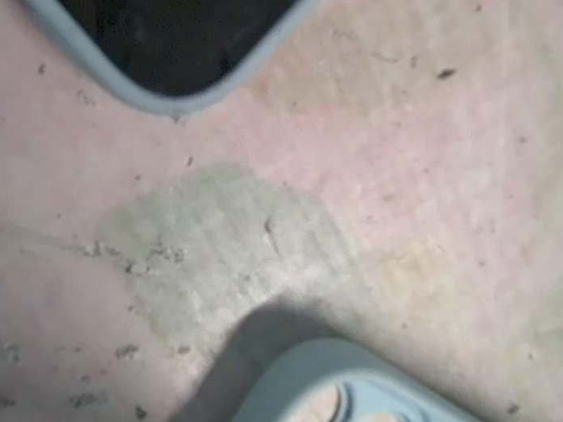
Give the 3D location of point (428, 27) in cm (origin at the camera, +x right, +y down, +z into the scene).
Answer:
(2.2, -2.7, 9.4)

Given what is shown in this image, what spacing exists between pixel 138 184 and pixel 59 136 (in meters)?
0.01

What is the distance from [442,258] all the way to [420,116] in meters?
0.03

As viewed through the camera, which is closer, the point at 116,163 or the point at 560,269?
the point at 116,163

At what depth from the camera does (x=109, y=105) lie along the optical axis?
74 millimetres

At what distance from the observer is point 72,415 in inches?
3.26

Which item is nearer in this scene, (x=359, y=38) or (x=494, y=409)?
(x=359, y=38)

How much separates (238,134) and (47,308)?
0.126 feet

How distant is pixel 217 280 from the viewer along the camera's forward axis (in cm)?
8.9

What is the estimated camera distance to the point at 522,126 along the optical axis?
0.11 m

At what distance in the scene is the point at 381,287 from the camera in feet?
0.34

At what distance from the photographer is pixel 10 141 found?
69 millimetres

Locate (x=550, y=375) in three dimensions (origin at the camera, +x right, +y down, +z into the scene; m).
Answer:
(0.053, 0.032, 0.129)

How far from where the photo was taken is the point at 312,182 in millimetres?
92

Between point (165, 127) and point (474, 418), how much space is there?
0.283 ft

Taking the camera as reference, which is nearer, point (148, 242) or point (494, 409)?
point (148, 242)

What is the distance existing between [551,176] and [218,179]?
0.212ft

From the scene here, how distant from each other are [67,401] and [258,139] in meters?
0.05

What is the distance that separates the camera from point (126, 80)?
66 mm

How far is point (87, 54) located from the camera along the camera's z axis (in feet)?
0.21

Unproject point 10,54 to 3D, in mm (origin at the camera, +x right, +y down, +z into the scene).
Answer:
(-36, -19, 66)
